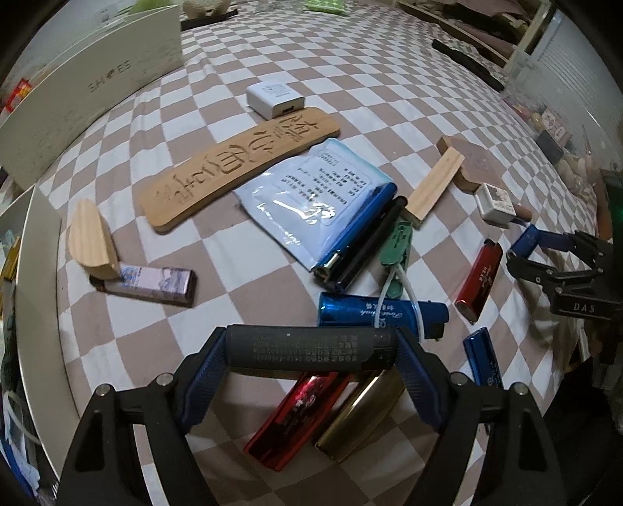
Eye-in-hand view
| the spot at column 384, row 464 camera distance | 97 mm |
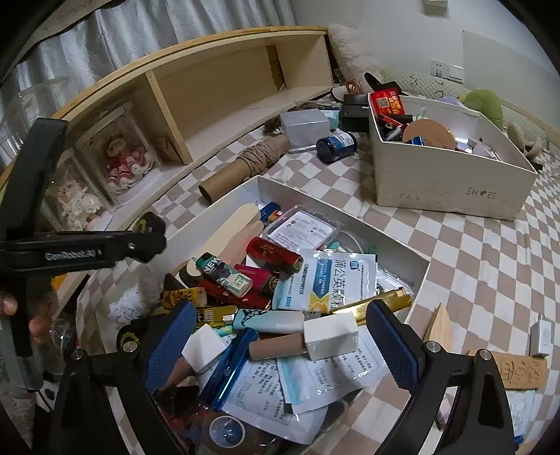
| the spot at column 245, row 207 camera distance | 306 mm |
